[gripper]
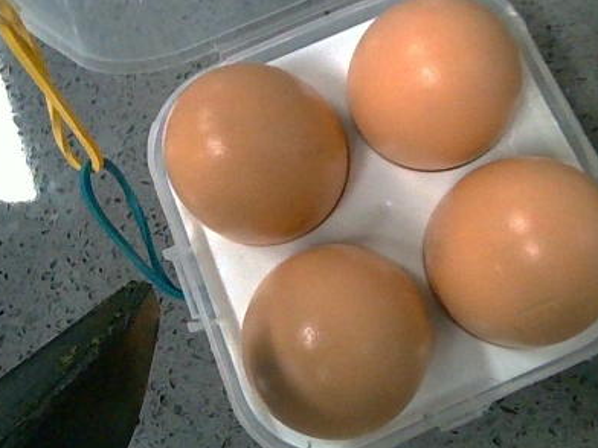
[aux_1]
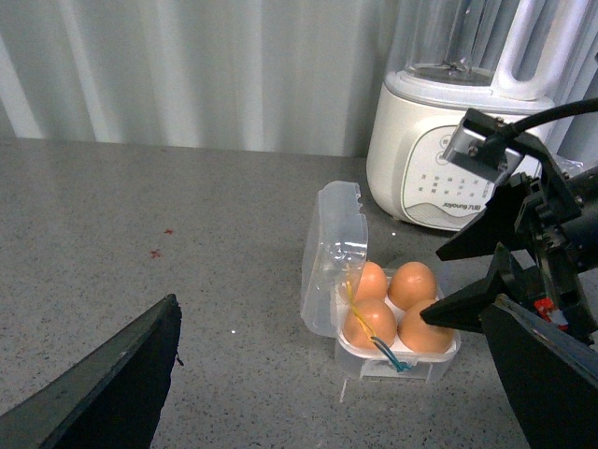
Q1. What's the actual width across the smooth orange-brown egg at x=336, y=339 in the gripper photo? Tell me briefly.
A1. The smooth orange-brown egg at x=336, y=339 in the gripper photo is roughly 40 millimeters across.

